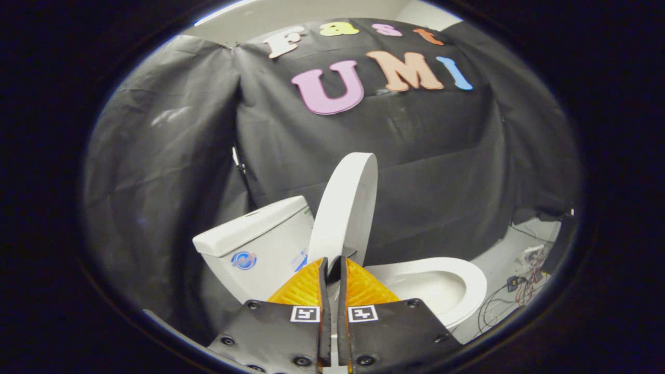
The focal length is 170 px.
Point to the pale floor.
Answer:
(499, 259)

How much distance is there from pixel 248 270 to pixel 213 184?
0.418 m

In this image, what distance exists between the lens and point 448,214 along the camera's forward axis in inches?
25.79

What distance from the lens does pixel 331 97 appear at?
0.596 meters

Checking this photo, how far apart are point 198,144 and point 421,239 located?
99.2 cm

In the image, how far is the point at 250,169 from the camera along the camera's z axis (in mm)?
639

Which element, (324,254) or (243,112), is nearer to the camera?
(324,254)

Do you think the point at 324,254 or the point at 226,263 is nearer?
the point at 324,254

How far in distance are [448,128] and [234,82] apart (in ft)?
3.439

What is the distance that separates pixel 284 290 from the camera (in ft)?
0.278

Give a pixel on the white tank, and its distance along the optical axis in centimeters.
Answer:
(260, 244), 27.3 centimeters

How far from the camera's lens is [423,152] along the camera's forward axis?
619mm

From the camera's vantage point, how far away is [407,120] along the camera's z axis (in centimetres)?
59.4

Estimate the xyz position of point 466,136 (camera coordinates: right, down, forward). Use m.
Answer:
(0.613, -0.311, 0.581)

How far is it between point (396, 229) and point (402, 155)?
0.354 meters

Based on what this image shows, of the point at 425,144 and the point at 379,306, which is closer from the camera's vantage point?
the point at 379,306

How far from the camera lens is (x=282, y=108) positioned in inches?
24.38

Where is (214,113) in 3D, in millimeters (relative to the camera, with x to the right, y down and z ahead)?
(-481, -364, 467)

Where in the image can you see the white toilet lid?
(345, 205)

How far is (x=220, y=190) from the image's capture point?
51.2 cm
